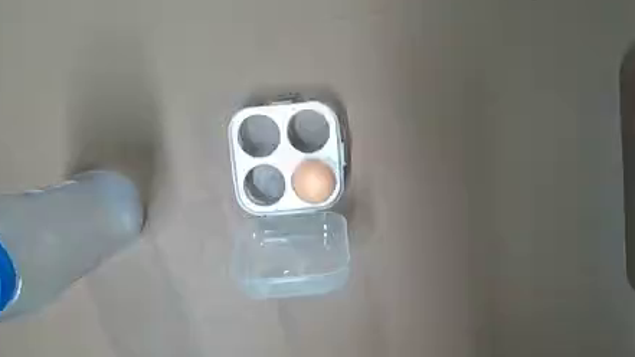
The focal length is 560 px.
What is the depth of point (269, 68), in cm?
53.4
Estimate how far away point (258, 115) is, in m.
0.521
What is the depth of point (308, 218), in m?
0.544
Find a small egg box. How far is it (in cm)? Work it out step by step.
Location: (277, 137)
Endpoints: (282, 102), (293, 214)
Apparent span = sqrt((293 - 282)^2 + (214 - 102)^2) = 113 px
Physical span: about 10.4 cm
Distance = focal length * physical span / apparent span = 560 * 10.4 / 113 = 51.5 cm
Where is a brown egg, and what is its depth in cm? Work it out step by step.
Location: (316, 177)
Endpoints: (298, 166), (329, 196)
Apparent span = sqrt((329 - 298)^2 + (196 - 166)^2) = 43 px
Physical span: about 4.0 cm
Distance = focal length * physical span / apparent span = 560 * 4.0 / 43 = 52.1 cm
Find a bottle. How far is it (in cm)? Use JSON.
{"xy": [7, 252], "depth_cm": 35.9}
